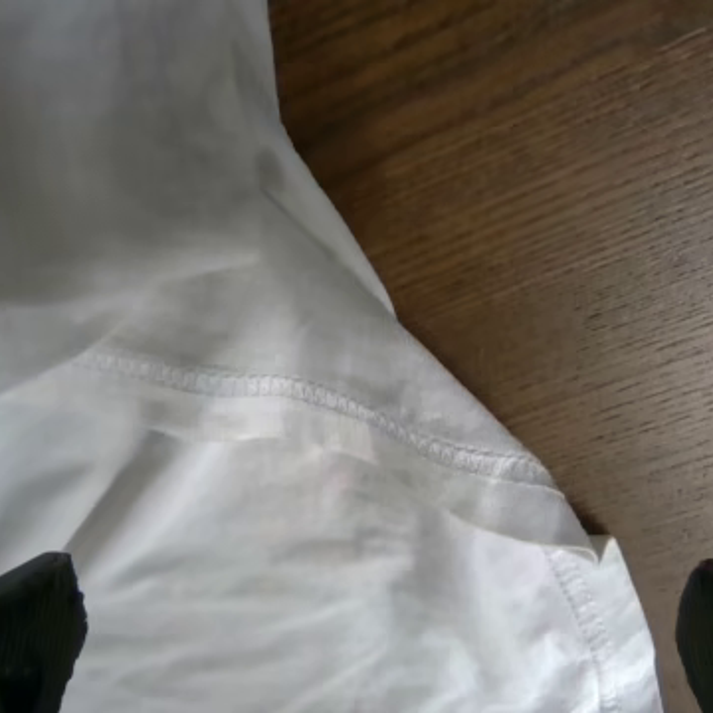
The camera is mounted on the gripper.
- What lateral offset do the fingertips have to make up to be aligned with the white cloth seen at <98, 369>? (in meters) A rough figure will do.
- left: 0.07 meters
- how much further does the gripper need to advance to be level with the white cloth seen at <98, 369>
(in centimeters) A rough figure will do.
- ~8 centimeters
